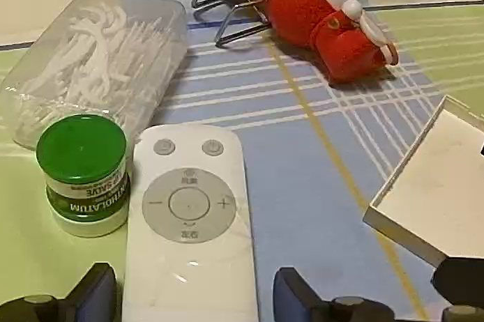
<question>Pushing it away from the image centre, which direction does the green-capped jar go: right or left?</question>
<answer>Left.</answer>
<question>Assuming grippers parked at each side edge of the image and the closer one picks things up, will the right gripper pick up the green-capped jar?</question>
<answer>No.</answer>
